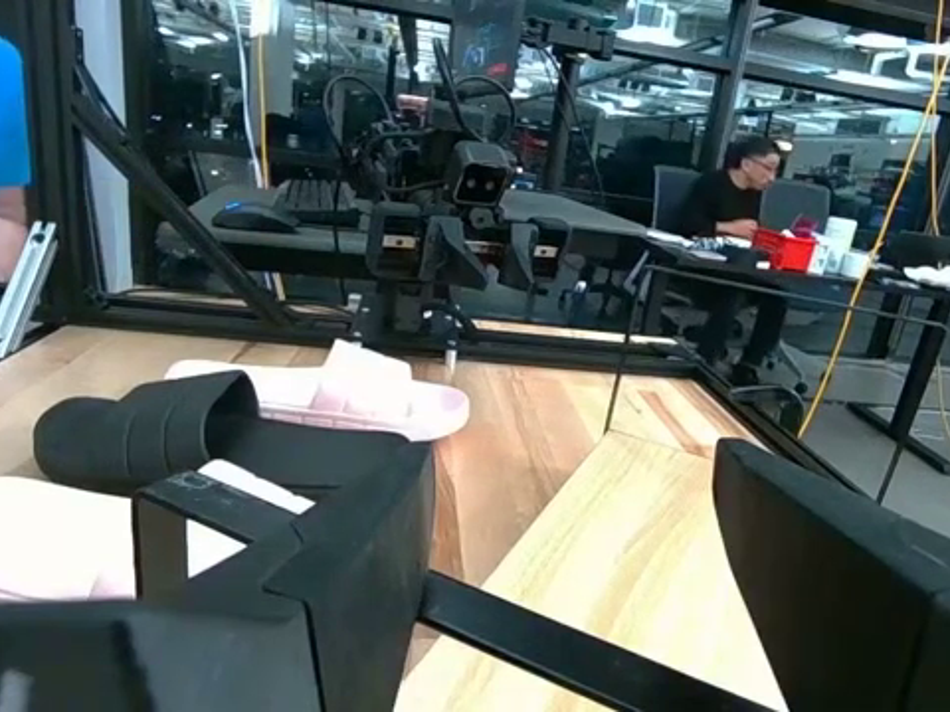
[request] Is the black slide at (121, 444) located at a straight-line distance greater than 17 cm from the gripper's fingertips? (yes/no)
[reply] Yes
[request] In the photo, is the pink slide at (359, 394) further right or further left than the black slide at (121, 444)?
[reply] Right
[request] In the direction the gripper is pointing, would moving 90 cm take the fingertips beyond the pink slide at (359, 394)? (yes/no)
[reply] Yes
